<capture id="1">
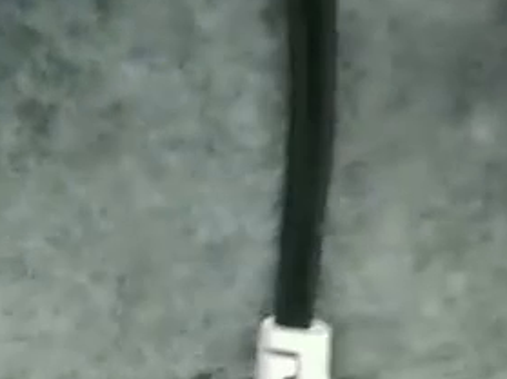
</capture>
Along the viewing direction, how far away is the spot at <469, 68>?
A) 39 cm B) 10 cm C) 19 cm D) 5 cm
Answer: B
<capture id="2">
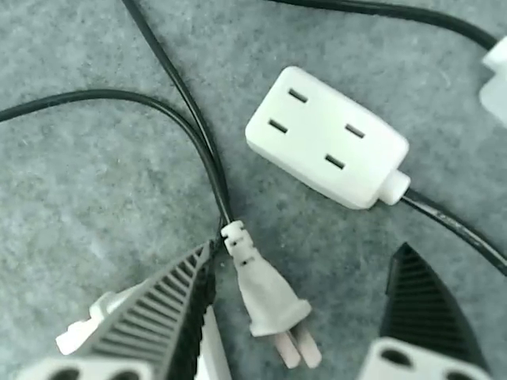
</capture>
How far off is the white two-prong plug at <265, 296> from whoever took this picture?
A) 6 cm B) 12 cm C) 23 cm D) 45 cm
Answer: B
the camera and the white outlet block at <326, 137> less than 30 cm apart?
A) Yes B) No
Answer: A
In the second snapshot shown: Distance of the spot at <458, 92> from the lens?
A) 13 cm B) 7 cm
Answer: A
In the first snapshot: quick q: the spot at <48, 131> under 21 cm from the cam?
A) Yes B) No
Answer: A
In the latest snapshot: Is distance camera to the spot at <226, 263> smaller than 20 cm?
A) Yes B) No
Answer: A
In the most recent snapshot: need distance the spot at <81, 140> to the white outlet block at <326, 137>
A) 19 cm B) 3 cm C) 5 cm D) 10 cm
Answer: D
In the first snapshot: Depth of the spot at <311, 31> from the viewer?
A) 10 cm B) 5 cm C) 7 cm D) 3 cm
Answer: A
